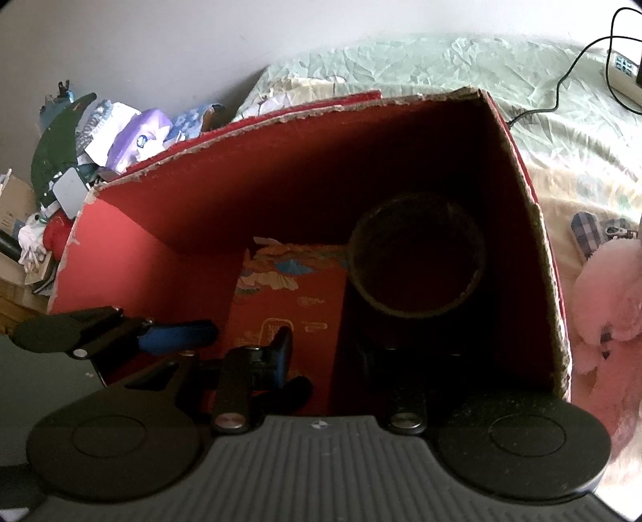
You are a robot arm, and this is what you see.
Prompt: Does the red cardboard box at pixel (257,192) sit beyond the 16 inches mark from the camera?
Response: No.

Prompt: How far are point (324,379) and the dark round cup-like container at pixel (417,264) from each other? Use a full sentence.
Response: The direct distance between point (324,379) and the dark round cup-like container at pixel (417,264) works out to 3.6 inches.

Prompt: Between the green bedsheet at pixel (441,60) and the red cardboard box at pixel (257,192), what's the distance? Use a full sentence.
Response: The green bedsheet at pixel (441,60) and the red cardboard box at pixel (257,192) sit about 13.6 inches from each other.

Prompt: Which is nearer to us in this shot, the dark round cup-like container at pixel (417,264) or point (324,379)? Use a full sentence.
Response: In this photo, of the dark round cup-like container at pixel (417,264) and point (324,379), the one closer to the camera is point (324,379).

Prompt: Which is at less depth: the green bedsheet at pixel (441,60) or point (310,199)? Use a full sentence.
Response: In the comparison between the green bedsheet at pixel (441,60) and point (310,199), the closer to the camera is point (310,199).

